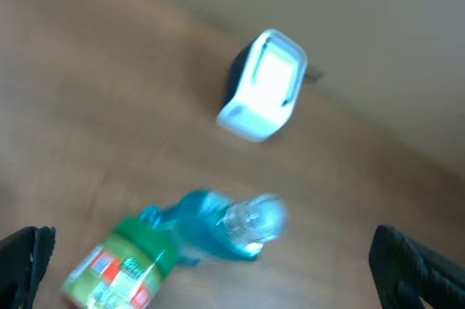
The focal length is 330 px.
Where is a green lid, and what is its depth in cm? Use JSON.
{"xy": [149, 239], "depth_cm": 28.9}
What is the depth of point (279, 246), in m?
0.442
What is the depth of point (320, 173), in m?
0.546
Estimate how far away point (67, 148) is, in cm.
33.9
